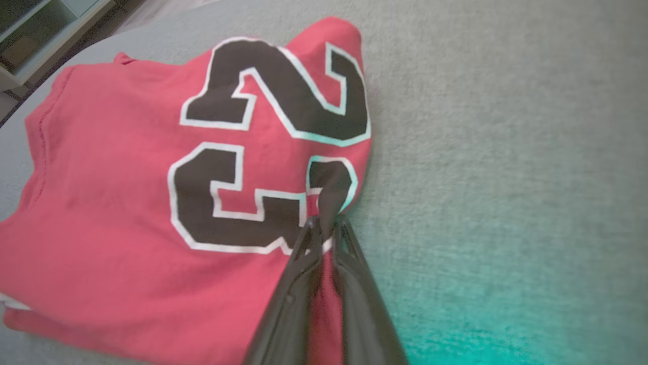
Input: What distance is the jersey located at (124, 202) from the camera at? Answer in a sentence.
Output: The jersey located at (124, 202) sits about 107 millimetres away.
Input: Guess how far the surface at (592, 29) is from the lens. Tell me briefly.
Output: Depth: 118 millimetres.
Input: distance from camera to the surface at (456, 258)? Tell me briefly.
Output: Somewhere near 85 millimetres.
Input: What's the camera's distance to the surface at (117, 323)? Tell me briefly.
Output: Somewhere near 89 millimetres.
